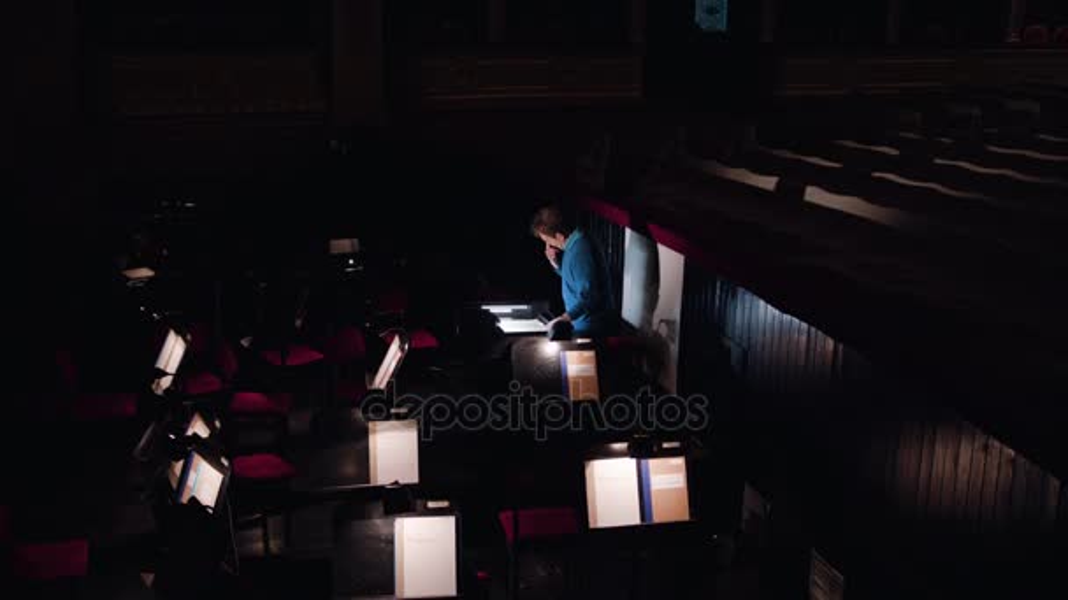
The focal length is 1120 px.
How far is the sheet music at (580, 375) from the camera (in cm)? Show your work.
Edge pixels: (578, 349), (583, 400)
Real span ≈ 38.5 cm
Apparent span = √((583 − 578)² + (400 − 349)²) = 51 px
Depth = focal length × real span / apparent span = 1120 × 38.5 / 51 = 845.5 cm
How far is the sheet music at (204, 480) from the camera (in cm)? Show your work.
Edge pixels: (199, 453), (184, 503)
Real span ≈ 31.3 cm
Apparent span = √((199 − 184)² + (503 − 453)²) = 52 px
Depth = focal length × real span / apparent span = 1120 × 31.3 / 52 = 674.2 cm
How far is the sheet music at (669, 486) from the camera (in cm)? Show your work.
Edge pixels: (664, 457), (669, 523)
Real span ≈ 38.6 cm
Apparent span = √((669 − 664)² + (523 − 457)²) = 66 px
Depth = focal length × real span / apparent span = 1120 × 38.6 / 66 = 655.0 cm
